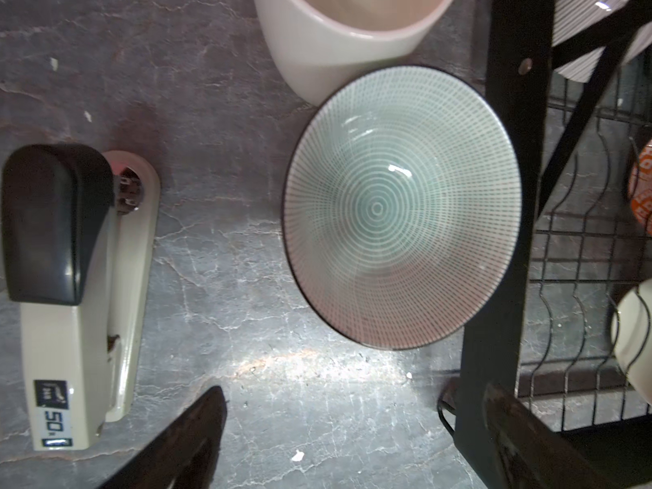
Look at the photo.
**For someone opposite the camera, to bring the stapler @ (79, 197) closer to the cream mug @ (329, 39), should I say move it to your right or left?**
Left

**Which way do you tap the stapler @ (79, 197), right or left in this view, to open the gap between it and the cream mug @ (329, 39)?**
Left

